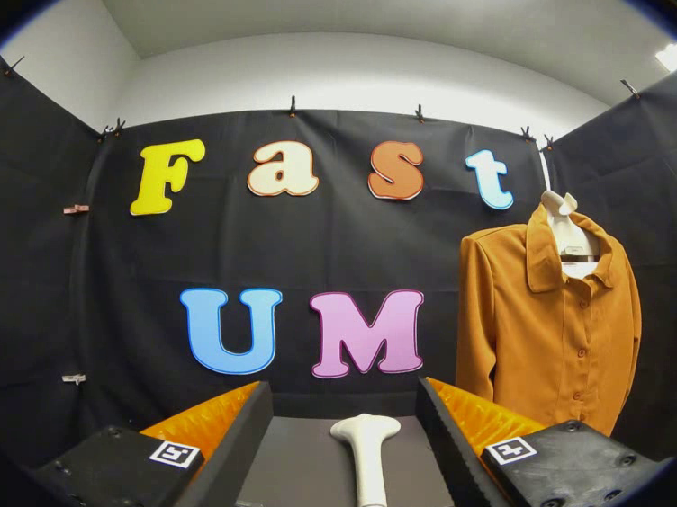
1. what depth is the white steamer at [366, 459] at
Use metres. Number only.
0.310
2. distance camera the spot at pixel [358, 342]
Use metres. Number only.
0.871
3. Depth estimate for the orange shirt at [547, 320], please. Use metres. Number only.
0.374
